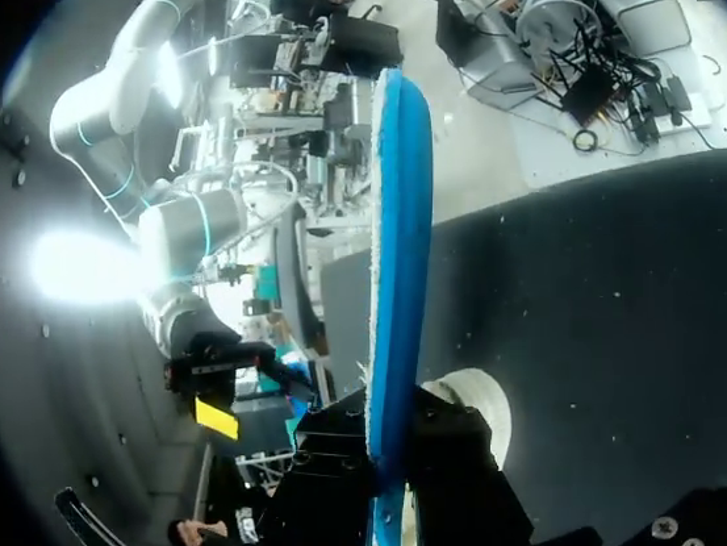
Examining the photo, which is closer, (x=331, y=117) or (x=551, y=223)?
(x=551, y=223)

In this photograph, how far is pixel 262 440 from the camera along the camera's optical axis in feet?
5.335

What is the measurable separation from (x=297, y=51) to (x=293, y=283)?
1657 mm

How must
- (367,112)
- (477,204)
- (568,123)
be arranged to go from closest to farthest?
(568,123) → (477,204) → (367,112)

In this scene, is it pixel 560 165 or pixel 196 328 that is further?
pixel 560 165

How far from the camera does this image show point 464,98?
1048mm

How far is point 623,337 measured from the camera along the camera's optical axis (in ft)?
0.320

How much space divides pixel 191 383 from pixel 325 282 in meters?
0.493

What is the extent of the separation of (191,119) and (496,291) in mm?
4795

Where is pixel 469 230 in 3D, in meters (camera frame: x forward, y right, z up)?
(0.215, 0.087, 0.035)

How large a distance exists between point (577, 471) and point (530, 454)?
0.152 feet

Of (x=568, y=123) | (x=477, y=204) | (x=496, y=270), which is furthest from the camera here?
(x=477, y=204)

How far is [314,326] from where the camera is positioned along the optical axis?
1312 millimetres

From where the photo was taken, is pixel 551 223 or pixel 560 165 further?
pixel 560 165

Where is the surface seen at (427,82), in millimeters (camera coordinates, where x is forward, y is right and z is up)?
(1290, 340, 1099)

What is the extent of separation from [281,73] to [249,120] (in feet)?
1.457

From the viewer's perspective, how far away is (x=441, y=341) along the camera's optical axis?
26.1 cm

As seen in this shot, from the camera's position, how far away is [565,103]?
54.9 cm

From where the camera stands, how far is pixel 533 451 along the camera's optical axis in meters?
0.150

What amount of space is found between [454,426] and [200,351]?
0.258m

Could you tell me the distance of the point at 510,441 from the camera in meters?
0.172

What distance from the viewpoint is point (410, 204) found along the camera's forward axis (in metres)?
0.063

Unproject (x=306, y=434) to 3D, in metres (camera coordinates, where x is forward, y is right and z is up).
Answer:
(0.073, -0.018, -0.049)
